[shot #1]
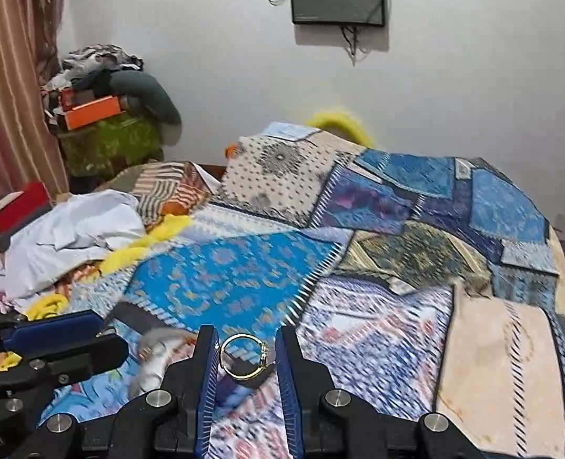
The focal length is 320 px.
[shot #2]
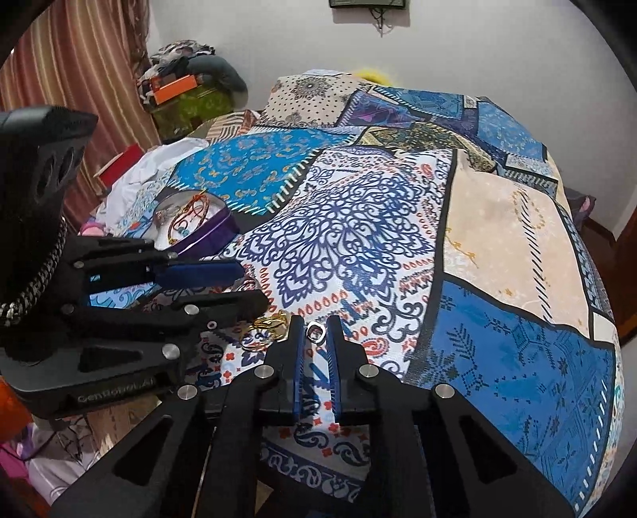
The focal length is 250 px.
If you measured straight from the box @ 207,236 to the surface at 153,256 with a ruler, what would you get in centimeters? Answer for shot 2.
8.1
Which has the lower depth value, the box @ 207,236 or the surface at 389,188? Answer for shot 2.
surface at 389,188
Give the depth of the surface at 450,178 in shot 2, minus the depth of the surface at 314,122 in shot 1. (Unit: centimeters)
-128.1
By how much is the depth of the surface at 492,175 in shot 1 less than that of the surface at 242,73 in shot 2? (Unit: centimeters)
60.9
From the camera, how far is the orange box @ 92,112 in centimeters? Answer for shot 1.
130.4
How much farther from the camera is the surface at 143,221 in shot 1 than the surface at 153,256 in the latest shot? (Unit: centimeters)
85.5
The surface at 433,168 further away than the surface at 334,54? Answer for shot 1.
no
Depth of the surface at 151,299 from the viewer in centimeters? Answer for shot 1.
35.5
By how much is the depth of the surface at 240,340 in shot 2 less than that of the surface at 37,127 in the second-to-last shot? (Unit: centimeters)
124.5
